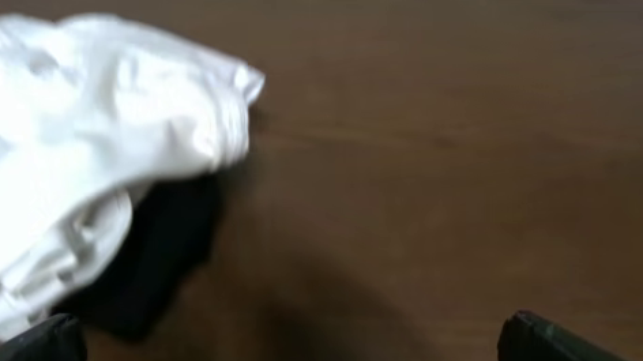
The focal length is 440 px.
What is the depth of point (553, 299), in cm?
24.4
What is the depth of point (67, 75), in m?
0.23
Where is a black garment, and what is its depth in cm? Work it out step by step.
Position in the image: (120, 304)
Edge pixels: (99, 326), (216, 177)
Span in the image = sqrt((216 - 99)^2 + (326 - 177)^2) = 189 px
Actual span ≈ 9.5 cm
Depth = focal length * actual span / span in the image = 440 * 9.5 / 189 = 22.1 cm
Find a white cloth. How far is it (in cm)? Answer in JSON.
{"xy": [29, 116], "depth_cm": 21.7}
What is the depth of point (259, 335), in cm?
22.3
